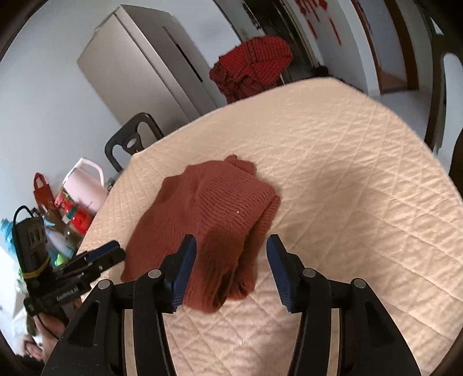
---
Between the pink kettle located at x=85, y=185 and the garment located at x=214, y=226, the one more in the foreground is the garment.
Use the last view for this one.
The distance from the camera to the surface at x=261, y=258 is 5.8 inches.
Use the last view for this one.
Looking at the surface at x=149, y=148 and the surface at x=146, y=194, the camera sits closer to the surface at x=146, y=194.
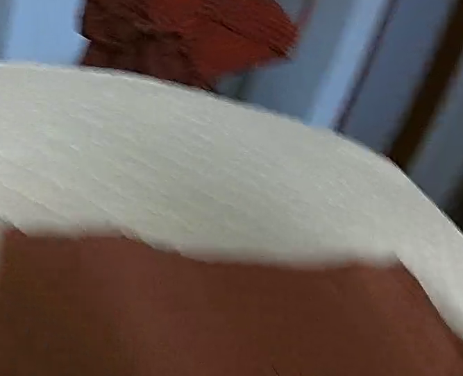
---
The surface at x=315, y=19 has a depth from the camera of 95.8 inches.
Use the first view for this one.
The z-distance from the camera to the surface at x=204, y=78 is 47.4 inches.
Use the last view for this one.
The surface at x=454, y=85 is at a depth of 114.5 inches.
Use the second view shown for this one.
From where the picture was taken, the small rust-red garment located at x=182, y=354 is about 7.6 inches away.
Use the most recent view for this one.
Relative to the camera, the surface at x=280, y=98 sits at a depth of 105.3 inches.
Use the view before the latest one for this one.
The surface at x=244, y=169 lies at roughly 9.0 inches from the camera.
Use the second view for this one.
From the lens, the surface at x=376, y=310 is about 10.4 inches away.
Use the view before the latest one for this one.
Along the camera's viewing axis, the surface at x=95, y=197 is 20.4 inches out.
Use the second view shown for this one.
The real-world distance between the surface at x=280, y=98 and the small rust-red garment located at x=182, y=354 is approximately 101.8 inches.
